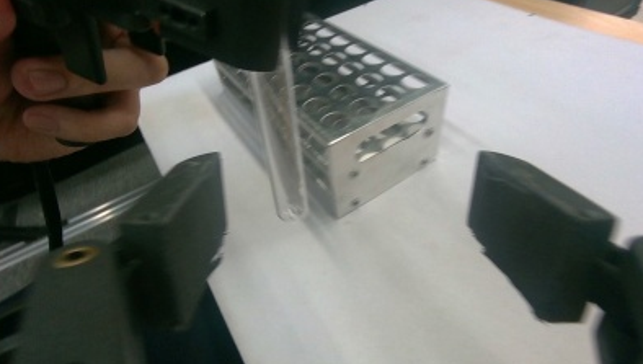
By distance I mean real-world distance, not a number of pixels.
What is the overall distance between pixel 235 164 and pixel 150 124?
0.429ft

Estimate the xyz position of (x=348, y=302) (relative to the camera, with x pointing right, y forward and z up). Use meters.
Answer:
(0.017, 0.223, -0.076)

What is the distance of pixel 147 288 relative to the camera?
72 millimetres

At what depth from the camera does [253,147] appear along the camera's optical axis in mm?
337

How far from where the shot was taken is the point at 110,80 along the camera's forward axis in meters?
0.155

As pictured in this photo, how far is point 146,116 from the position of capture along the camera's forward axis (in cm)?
39.6

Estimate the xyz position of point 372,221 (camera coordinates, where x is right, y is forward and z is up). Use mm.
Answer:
(38, 263, -29)

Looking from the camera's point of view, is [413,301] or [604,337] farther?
[413,301]

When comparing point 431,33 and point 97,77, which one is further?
point 431,33

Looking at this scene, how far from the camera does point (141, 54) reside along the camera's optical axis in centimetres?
16.2

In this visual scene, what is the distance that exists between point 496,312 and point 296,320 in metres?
0.119

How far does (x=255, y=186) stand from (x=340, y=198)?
3.32 inches

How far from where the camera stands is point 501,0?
1.775 ft

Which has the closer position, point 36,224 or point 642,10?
point 36,224

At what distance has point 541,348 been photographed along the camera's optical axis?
0.192 metres

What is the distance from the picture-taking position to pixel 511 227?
0.083 meters

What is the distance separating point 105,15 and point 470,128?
11.59 inches

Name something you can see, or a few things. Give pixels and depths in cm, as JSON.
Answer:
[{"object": "metal rack", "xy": [361, 105], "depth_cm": 24.3}, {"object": "tube", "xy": [283, 146], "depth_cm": 12.5}]
